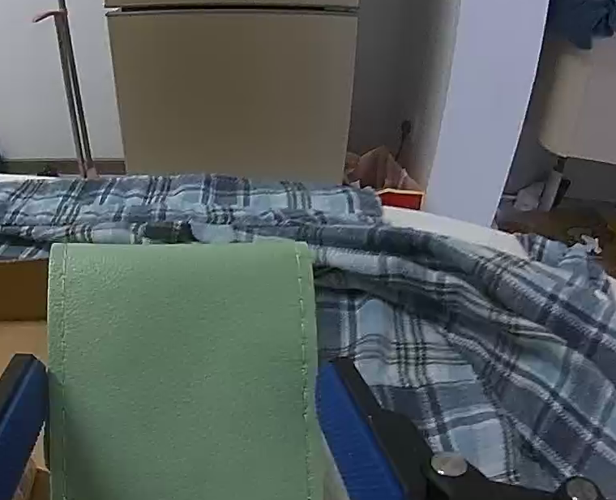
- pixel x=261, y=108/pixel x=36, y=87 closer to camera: pixel x=261, y=108
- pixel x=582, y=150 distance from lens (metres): 1.26
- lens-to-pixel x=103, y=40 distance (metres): 1.36
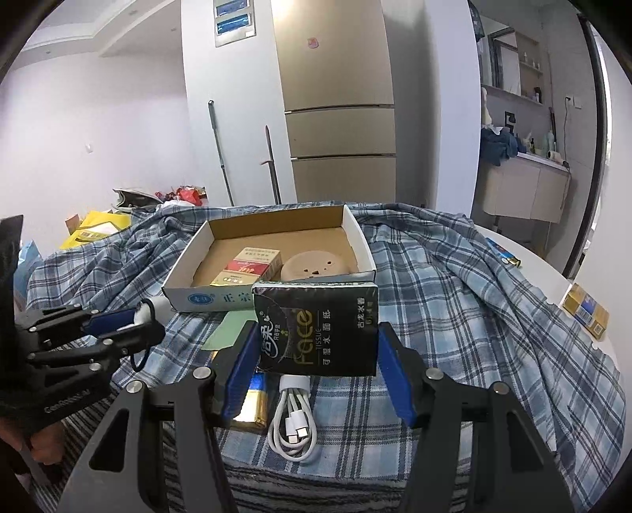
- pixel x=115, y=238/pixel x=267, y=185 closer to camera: pixel x=115, y=238
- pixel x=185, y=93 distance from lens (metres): 2.48
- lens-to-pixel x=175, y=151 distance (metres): 2.65
